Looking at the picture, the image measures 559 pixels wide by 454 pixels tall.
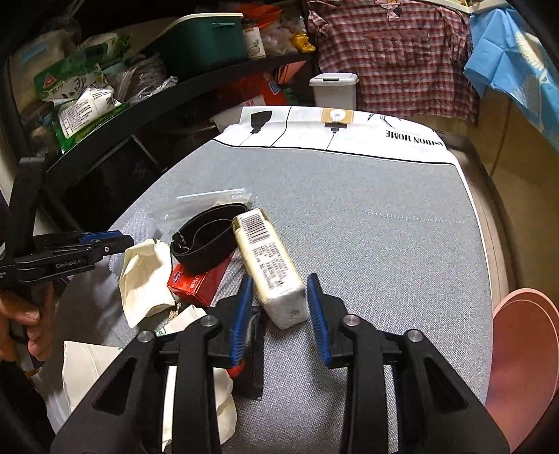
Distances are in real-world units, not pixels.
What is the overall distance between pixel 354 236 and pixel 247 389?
0.155 meters

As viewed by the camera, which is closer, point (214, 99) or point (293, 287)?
point (293, 287)

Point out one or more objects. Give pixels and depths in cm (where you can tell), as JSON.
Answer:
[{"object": "black ring-shaped band", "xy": [206, 241]}, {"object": "white lidded bin", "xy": [334, 91], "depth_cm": 72.3}, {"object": "plaid shirt", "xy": [391, 52]}, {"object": "red box", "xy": [197, 281], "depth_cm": 15.7}, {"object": "pink bin", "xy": [521, 353]}, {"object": "cream drink carton", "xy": [267, 265], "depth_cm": 12.2}]

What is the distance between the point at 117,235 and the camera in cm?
18.9

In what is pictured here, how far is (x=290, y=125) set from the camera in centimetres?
37.7

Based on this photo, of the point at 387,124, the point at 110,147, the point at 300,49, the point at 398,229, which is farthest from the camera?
the point at 300,49

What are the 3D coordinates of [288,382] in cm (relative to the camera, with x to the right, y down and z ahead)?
(0.6, 10.2, 11.6)

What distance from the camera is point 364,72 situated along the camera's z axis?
2.474ft

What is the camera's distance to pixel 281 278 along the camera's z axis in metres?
0.115

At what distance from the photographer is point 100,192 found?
0.332m

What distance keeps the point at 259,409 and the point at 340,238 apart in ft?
0.513

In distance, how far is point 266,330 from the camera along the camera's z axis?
0.146 metres

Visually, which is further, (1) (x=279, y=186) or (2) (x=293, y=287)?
(1) (x=279, y=186)

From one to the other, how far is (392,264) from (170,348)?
16.6 cm

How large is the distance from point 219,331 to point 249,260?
5.7 centimetres

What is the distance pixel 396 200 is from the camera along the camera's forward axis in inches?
8.09

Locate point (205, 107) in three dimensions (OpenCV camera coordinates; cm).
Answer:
(-20.9, -34.6, 51.5)

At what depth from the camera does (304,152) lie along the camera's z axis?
311 millimetres
